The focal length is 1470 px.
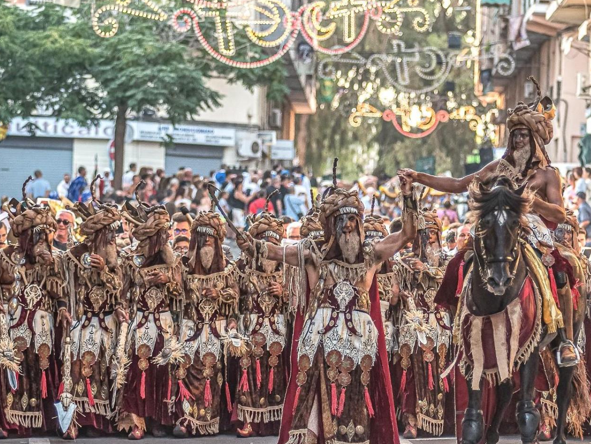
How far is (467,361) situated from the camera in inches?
381

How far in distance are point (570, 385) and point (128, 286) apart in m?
3.90

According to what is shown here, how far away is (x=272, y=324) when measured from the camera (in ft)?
41.7

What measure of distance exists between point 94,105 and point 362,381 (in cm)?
2334

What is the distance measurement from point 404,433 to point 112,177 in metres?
24.8

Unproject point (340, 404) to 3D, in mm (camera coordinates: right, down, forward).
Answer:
(304, 1239, 9965)

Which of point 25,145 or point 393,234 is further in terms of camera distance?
point 25,145

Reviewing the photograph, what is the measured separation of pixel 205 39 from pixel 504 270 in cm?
2240

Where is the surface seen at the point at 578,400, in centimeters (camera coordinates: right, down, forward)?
(225, 141, 1159)

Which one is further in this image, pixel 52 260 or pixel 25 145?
pixel 25 145

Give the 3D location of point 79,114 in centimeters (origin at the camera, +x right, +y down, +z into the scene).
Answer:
(-461, -229, 3137)

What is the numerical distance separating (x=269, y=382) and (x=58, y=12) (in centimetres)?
2159

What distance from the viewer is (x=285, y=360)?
12.7m

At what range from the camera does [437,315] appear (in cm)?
1299

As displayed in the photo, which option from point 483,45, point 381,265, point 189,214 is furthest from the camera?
point 483,45

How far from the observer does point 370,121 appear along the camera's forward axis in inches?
2323

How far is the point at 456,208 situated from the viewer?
3146 cm

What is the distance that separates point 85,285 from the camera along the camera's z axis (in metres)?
12.2

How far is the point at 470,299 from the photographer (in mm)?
9504

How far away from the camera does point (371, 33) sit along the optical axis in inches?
2126

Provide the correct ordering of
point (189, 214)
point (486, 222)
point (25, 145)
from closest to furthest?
point (486, 222)
point (189, 214)
point (25, 145)

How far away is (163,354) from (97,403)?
0.68m

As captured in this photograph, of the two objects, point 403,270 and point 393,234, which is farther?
point 403,270
